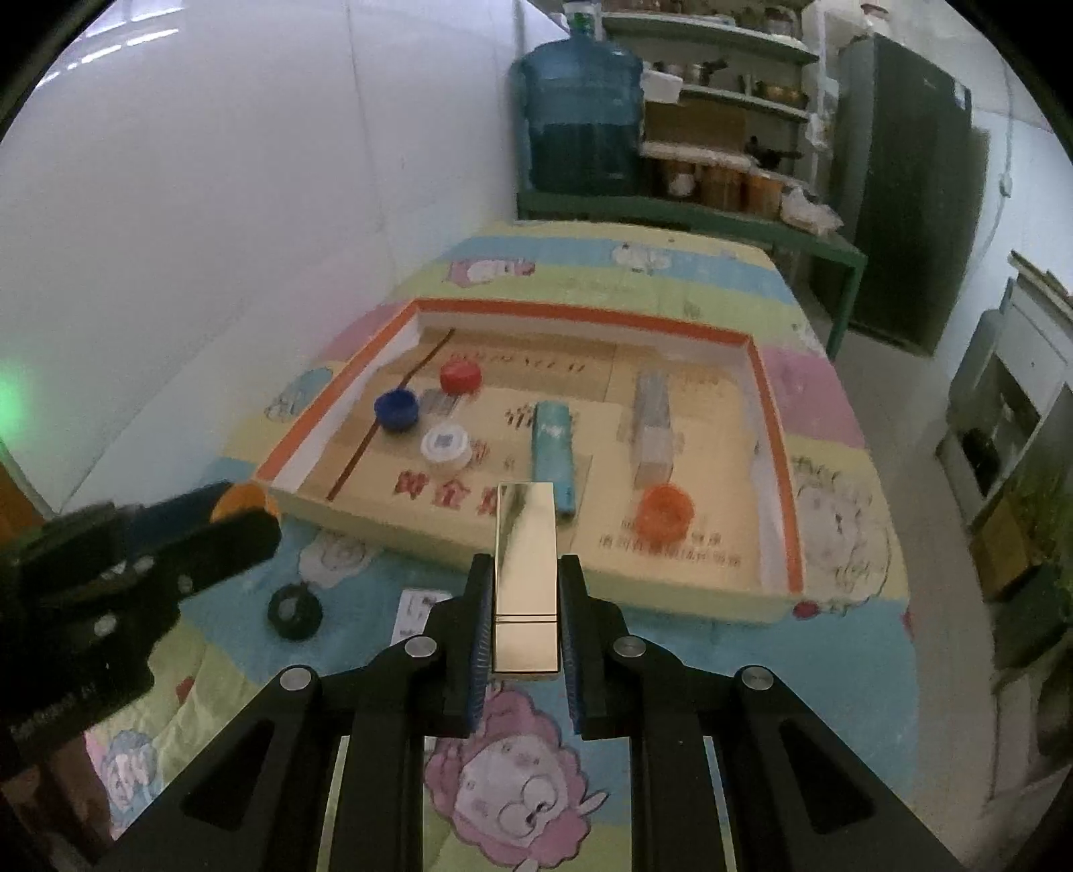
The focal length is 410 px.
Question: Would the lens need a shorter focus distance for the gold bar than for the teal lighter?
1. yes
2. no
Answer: 1

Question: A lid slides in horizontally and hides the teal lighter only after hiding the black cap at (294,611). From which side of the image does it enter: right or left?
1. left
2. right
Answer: 1

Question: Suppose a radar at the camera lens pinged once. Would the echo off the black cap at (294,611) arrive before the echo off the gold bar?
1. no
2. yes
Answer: 1

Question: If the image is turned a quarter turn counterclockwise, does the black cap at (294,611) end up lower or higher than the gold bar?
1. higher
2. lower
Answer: 2

